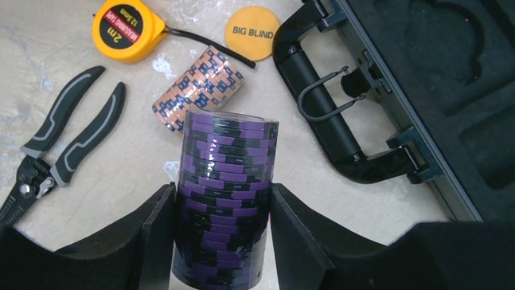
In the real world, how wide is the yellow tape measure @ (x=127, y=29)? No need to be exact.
2 inches
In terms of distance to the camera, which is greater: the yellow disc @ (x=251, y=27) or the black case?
the yellow disc
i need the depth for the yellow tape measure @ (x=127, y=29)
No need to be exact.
12 inches
